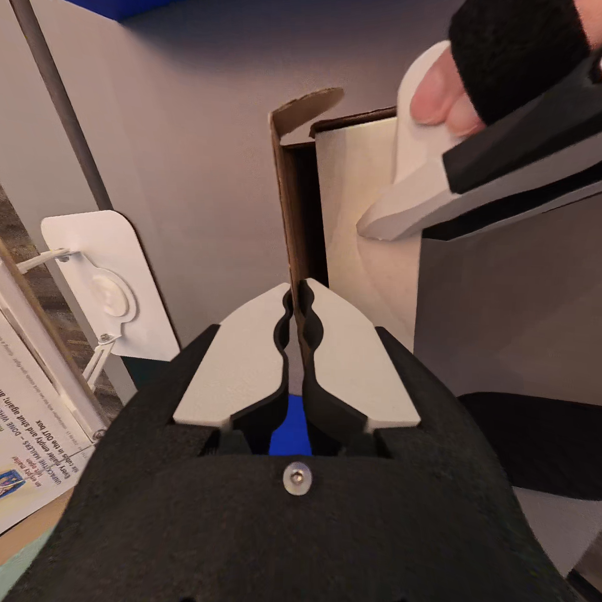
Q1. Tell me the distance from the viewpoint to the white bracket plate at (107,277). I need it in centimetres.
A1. about 34.6 centimetres

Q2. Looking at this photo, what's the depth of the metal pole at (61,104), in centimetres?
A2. about 26.4 centimetres

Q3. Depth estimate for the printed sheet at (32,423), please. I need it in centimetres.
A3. about 22.8 centimetres

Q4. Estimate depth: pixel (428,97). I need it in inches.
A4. about 3.4 inches

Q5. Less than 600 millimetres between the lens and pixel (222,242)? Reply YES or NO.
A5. YES

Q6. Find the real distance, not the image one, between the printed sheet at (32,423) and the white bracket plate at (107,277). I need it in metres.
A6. about 0.188 metres

